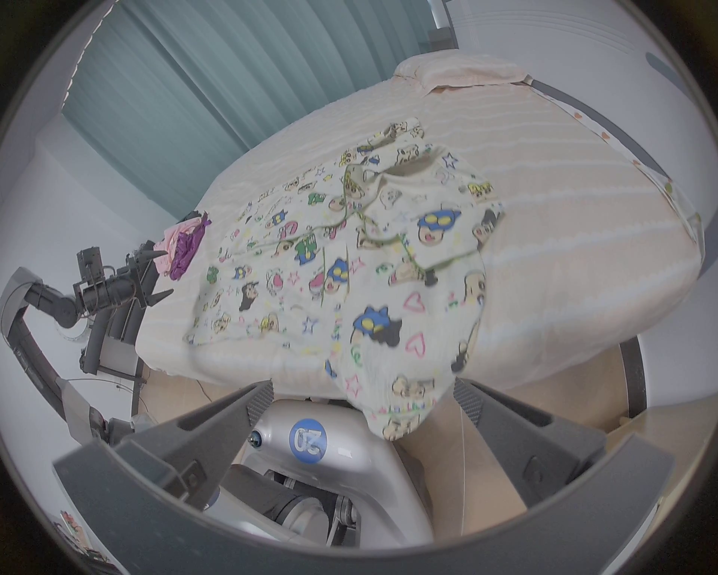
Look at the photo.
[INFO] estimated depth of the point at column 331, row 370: 21.0cm.
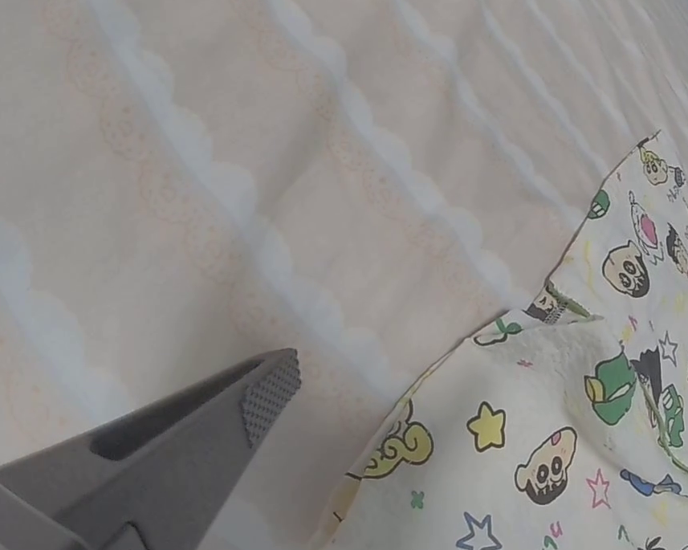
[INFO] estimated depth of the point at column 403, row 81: 20.8cm.
